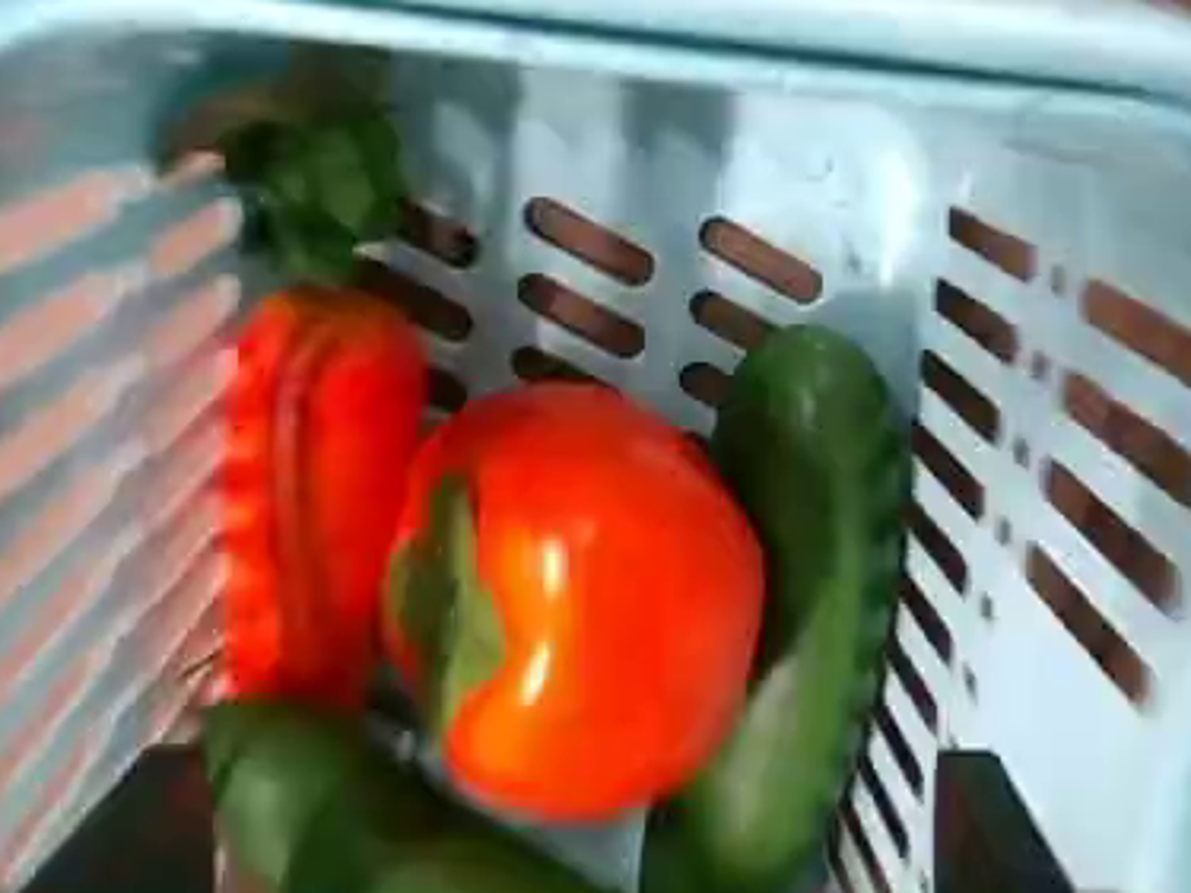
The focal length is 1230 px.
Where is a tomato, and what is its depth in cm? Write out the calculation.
Location: (576, 570)
Endpoints: (534, 810), (613, 395)
Size in the image = sqrt((613 - 534)**2 + (810 - 395)**2) = 422 px
True size ~ 8.4 cm
Depth = focal length * true size / size in the image = 1230 * 8.4 / 422 = 24.5 cm
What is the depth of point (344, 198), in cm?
26.1
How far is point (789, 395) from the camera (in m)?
0.275
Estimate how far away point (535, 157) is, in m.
0.284
